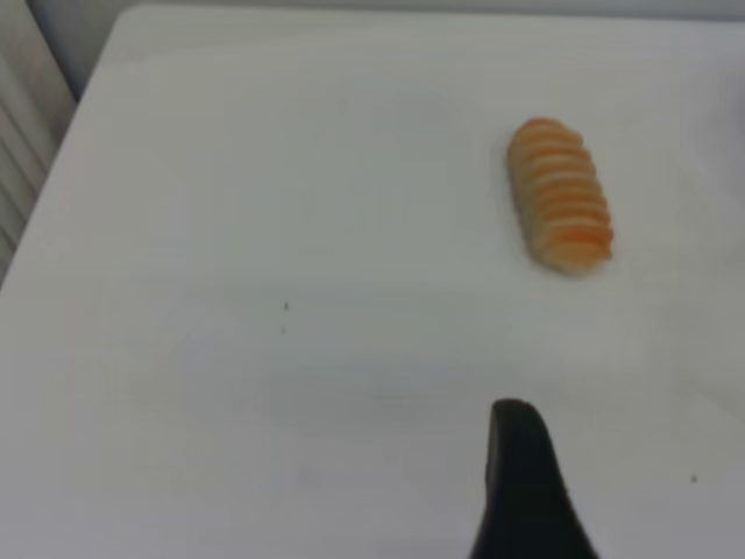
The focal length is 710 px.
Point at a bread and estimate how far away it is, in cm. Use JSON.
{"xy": [560, 200], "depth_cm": 53.6}
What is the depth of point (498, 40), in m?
0.70
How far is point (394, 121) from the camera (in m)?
0.64
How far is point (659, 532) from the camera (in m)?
0.44
